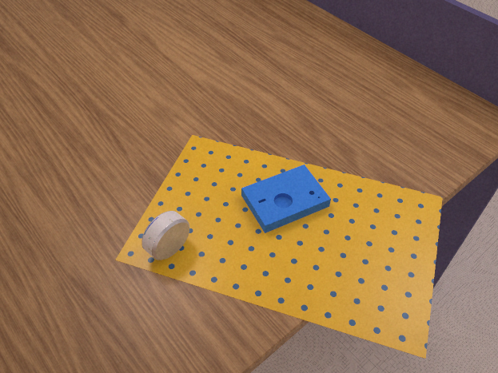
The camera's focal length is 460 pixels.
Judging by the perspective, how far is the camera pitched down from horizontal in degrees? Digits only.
50
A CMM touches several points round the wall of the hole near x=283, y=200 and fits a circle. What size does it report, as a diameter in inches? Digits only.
1.4
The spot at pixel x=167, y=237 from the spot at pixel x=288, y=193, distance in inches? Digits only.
9.9
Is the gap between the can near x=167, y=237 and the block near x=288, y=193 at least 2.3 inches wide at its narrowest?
yes
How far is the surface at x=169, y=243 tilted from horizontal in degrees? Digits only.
90
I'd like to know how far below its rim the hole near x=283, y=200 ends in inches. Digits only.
0.5
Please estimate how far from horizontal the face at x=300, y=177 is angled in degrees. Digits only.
0
